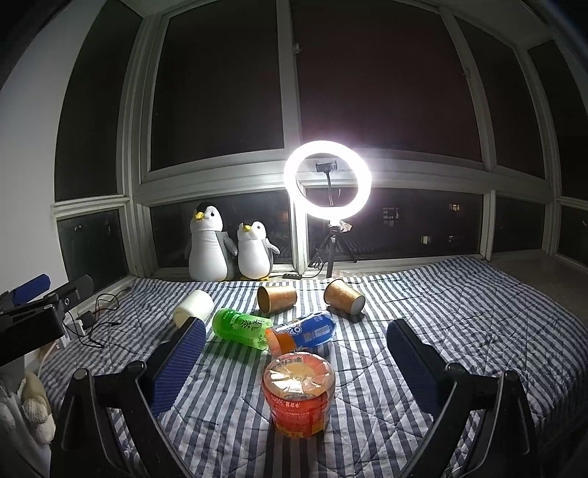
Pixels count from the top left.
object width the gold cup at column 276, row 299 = 6.8 cm
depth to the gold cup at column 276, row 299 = 54.2 cm
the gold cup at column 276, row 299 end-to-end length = 10.8 cm
